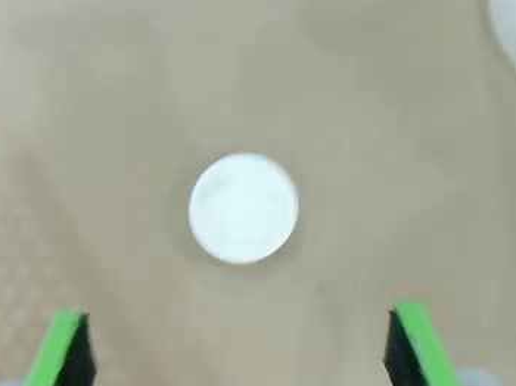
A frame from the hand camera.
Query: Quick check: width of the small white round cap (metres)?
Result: 0.055 m
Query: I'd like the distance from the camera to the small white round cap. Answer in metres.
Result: 0.265 m
